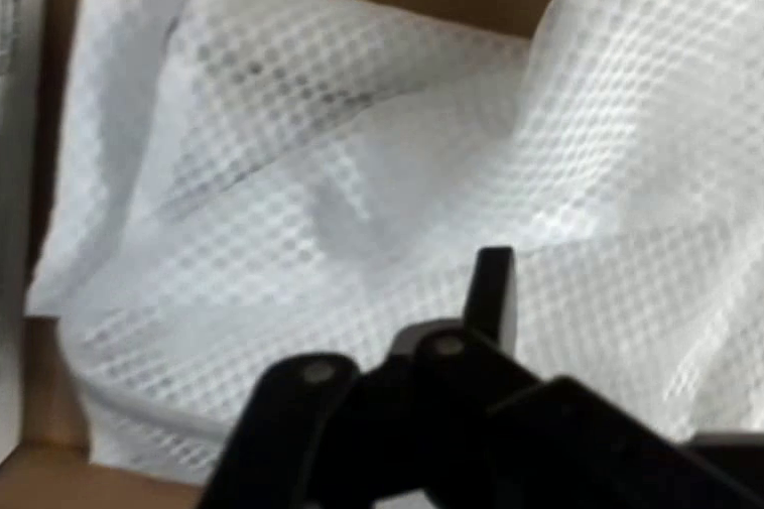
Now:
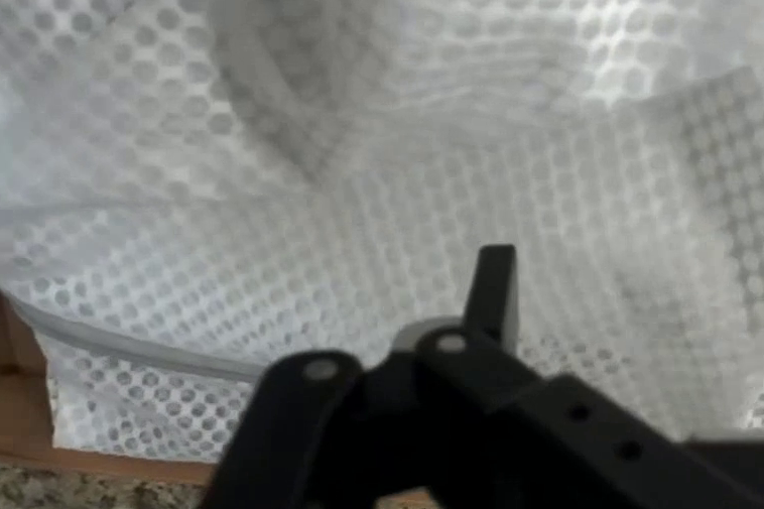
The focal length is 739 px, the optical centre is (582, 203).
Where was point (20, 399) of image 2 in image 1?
[65, 466]
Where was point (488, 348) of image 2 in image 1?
on the gripper
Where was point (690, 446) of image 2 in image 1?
on the gripper
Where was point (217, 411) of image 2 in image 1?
hidden
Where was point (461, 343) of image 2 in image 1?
on the gripper
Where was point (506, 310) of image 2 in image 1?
on the gripper
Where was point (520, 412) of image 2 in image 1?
on the gripper
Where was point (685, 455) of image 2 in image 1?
on the gripper
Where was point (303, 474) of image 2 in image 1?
on the gripper
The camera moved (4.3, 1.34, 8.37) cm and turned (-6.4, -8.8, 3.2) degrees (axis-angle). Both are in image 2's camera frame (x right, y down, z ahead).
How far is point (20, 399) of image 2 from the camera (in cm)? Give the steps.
Same point in image 1: (65, 466)
Lens distortion: small
With the camera's turn undone = (65, 466) rotated by (6.4, 8.8, -3.2) degrees = (243, 380)
Shift in x = 243 − 20 = 223 px
Pixels from centre = 243 − 582 = -339 px
Depth = (focal length × move right − pixels from centre × move ahead) / shift = (739 × 4.3 − (-339) × 8.37) / 223 = (3177.7 − (-2837.43)) / 223 = 6015.13 / 223 = 27.0 cm
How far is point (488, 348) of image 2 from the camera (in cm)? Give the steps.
Same point in image 1: it moves with the camera, so can't triangulate
Estimated depth ≈ 11.6 cm
